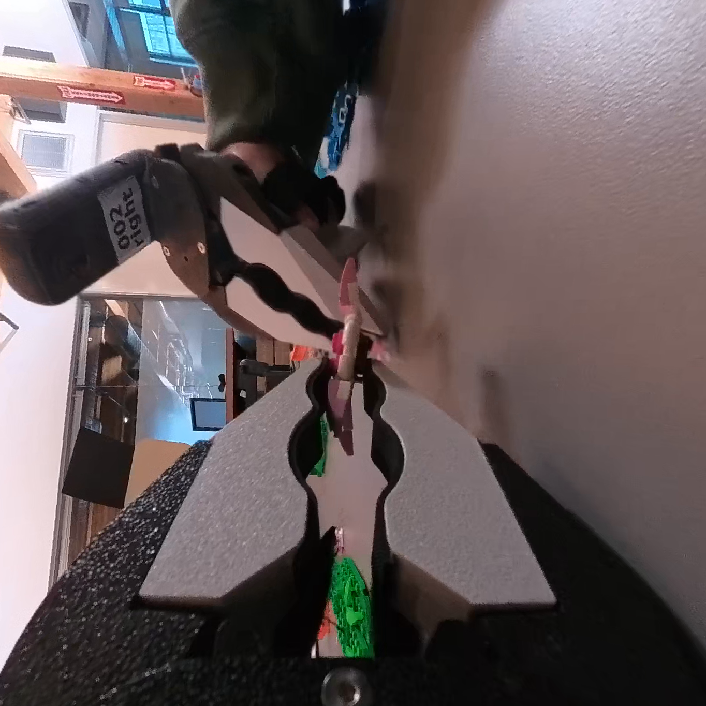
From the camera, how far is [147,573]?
2.44 inches

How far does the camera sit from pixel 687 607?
0.06 m

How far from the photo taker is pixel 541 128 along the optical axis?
0.344 ft

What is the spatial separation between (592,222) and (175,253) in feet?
0.76

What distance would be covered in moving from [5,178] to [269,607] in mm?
5324

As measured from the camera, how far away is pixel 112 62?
5.18 m

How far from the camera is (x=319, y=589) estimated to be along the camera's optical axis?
30.0cm

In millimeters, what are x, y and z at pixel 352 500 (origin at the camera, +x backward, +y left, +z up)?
(-277, 1, -104)

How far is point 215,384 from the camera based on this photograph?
417.4cm

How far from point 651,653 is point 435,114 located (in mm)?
169

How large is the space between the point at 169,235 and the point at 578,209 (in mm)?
224

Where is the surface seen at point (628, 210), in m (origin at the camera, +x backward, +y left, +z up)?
(-0.079, -0.049, 0.024)

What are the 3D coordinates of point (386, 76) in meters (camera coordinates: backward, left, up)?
(-0.229, -0.016, 0.135)

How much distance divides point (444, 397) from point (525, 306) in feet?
0.16

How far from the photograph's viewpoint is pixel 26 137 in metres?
4.50

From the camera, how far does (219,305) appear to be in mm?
258

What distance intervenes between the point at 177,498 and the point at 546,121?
114 millimetres

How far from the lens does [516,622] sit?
0.06m
